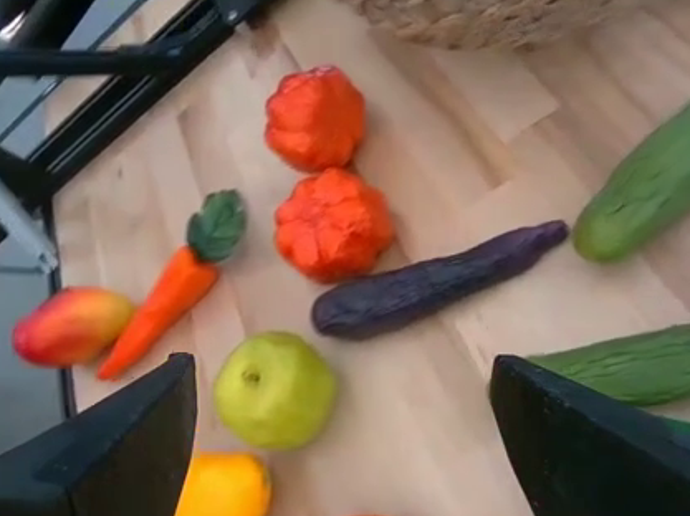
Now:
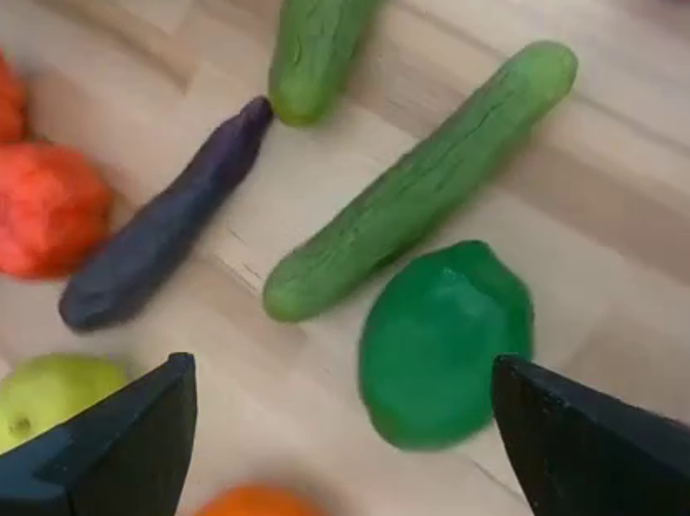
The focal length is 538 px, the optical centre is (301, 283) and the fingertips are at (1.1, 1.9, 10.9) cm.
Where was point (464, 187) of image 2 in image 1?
out of view
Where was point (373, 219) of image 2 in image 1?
[627, 364]
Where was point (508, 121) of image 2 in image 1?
out of view
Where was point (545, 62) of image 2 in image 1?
out of view
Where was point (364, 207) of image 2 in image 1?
[623, 351]
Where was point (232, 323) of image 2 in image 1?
[443, 387]
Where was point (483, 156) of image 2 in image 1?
out of view
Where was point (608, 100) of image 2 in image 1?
out of view
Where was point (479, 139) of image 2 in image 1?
out of view
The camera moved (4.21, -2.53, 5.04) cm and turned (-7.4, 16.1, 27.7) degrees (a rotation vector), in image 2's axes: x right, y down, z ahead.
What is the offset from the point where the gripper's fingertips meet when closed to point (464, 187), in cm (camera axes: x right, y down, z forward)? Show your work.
Same point in image 1: out of view, so can't triangulate
Depth by eye ≈ 23.0 cm
Right of the camera = (x − centre x) × depth ÷ focal length = (464 − 301) × 23.0 ÷ 538 = 7.0 cm
Down from the camera = (y − centre y) × depth ÷ focal length = (187 − 283) × 23.0 ÷ 538 = -4.1 cm
Offset = (right, down, depth) − fingertips = (7.0, -4.1, 23.0) − (1.1, 1.9, 10.9) = (5.9, -6.0, 12.1) cm
Is that point where the fingertips would close? no
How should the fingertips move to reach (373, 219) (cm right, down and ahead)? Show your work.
Same point in image 1: (627, 364)
Lens distortion: small
Without the rotation = (627, 364) rotated by (7.4, -16.1, -27.7) degrees = (437, 182)
Disparity in x = 437 − 373 = 64 px
Pixels from centre = 437 − 301 = 136 px
Depth = (focal length × move right − pixels from centre × move ahead) ÷ disparity = (538 × 4.21 − 136 × 5.04) ÷ 64 = (2264.98 − 685.44) ÷ 64 = 1579.54 ÷ 64 = 24.7 cm
Right of the camera = (x − centre x) × depth ÷ focal length = (373 − 301) × 24.7 ÷ 538 = 3.3 cm
Down from the camera = (y − centre y) × depth ÷ focal length = (219 − 283) × 24.7 ÷ 538 = -2.9 cm
Offset = (right, down, depth) − fingertips = (3.3, -2.9, 24.7) − (1.1, 1.9, 10.9) = (2.2, -4.8, 13.8) cm
Is that point where the fingertips would close? no
